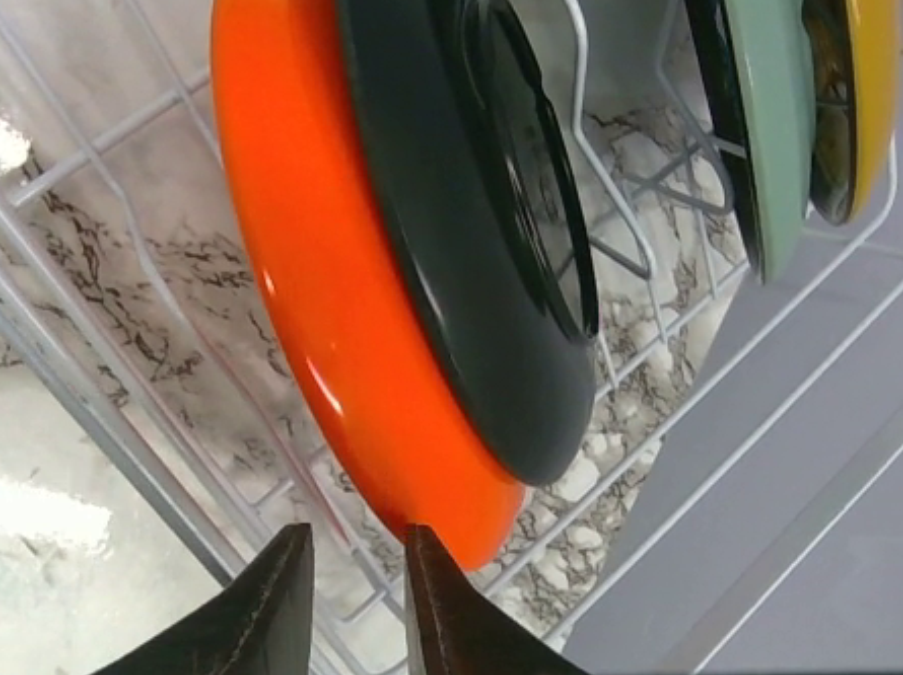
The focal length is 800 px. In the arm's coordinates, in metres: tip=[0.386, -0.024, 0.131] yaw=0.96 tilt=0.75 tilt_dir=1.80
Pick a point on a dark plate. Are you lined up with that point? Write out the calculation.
Dark plate: pixel (467, 161)
Where the gripper would land, going straight down: (168, 396)
Error right in the picture ≈ 0.034 m
Error up in the picture ≈ 0.068 m
Picture right, in the arm's axes = (cos(yaw), sin(yaw)) = (cos(0.96), sin(0.96)) = (0.574, 0.819)
Picture up, in the arm's axes = (-sin(yaw), cos(yaw)) = (-0.819, 0.574)
Move = error right × picture right + error up × picture up = 0.034 × (0.574, 0.819) + 0.068 × (-0.819, 0.574) = (-0.036, 0.067) m
Goal = tip + move = (0.386, -0.024) + (-0.036, 0.067) = (0.350, 0.043) m
Distance to move = √((-0.036)² + 0.067²) = 0.076 m
Lined up (within 0.02 m)? 0.076 ≥ 0.02, so no
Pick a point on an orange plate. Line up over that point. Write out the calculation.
Orange plate: pixel (390, 418)
Where the gripper would land, going straight down: (168, 396)
Error right in the picture ≈ 0.008 m
Error up in the picture ≈ 0.023 m (measured in the arm's xy plane; from this camera angle, the point appears below the landing spot)
Picture right, in the arm's axes = (cos(yaw), sin(yaw)) = (cos(0.96), sin(0.96)) = (0.574, 0.819)
Picture up, in the arm's axes = (-sin(yaw), cos(yaw)) = (-0.819, 0.574)
Move = error right × picture right + error up × picture up = 0.008 × (0.574, 0.819) + 0.023 × (-0.819, 0.574) = (-0.014, 0.020) m
Goal = tip + move = (0.386, -0.024) + (-0.014, 0.020) = (0.372, -0.004) m
Distance to move = √((-0.014)² + 0.020²) = 0.024 m
Lined up already (within 0.02 m)? 0.024 ≥ 0.02, so no
